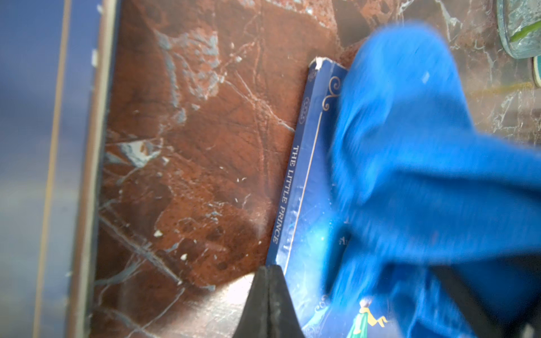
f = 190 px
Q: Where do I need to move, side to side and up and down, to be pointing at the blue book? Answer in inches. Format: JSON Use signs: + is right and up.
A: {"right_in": 0.9, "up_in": 0.2}
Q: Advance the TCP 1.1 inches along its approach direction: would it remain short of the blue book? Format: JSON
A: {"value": false}
